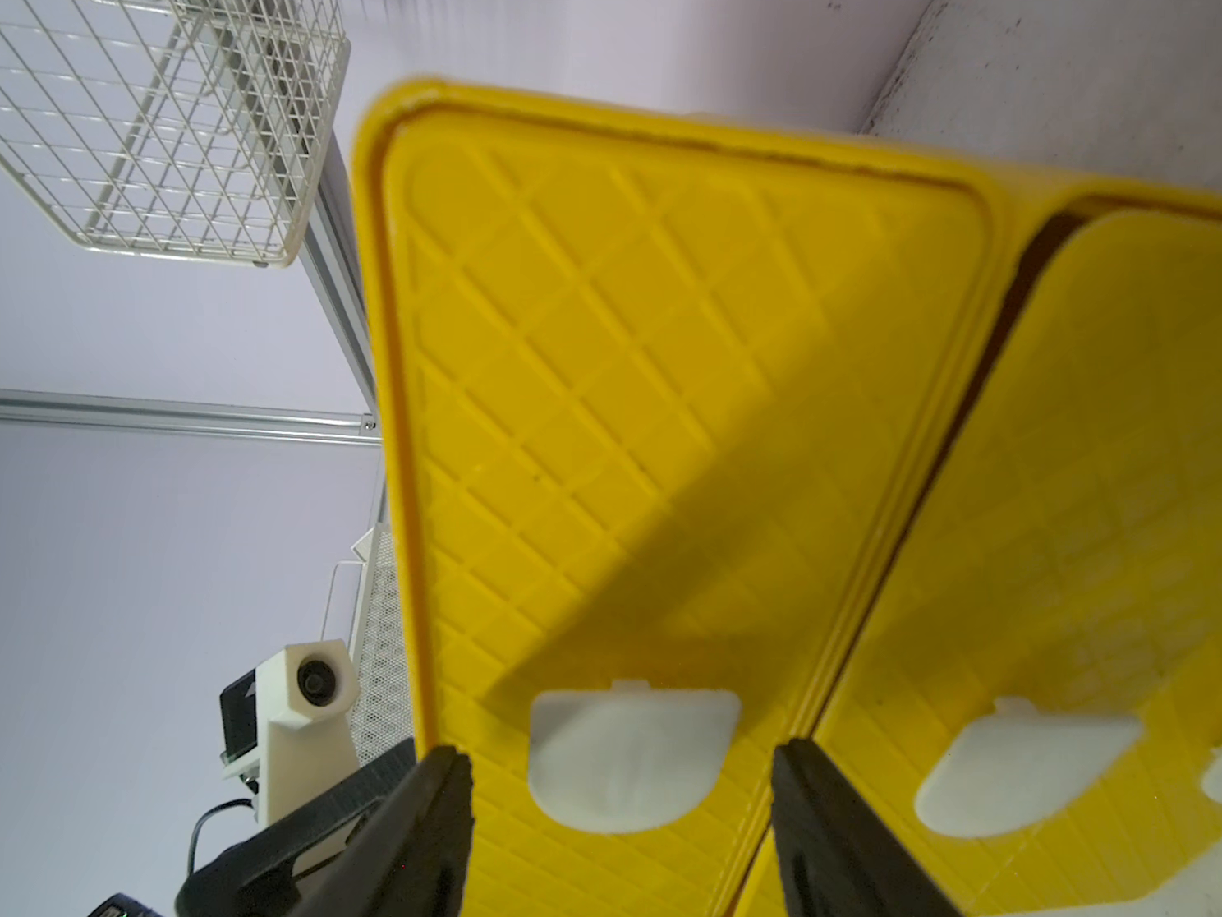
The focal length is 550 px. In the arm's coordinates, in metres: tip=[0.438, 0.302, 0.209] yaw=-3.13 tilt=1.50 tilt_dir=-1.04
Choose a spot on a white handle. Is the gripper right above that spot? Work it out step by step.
White handle: pixel (633, 767)
Where the gripper would land: (690, 773)
Offset right in the image ~ 0.000 m
Offset up in the image ~ 0.000 m
Image right, in the arm's axes = (cos(yaw), sin(yaw)) = (cos(-3.13), sin(-3.13)) = (-1.000, -0.012)
Image up, in the arm's axes = (-sin(yaw), cos(yaw)) = (0.012, -1.000)
Move = offset right * image right + offset up * image up = 0.000 * (-1.000, -0.012) + 0.000 * (0.012, -1.000) = (0.000, 0.000) m
Target = tip + move = (0.438, 0.302) + (0.000, 0.000) = (0.438, 0.302) m
Distance to move = sqrt(0.000**2 + 0.000**2) = 0.000 m
Lined up (within 0.02 m)? 0.000 < 0.02, so yes
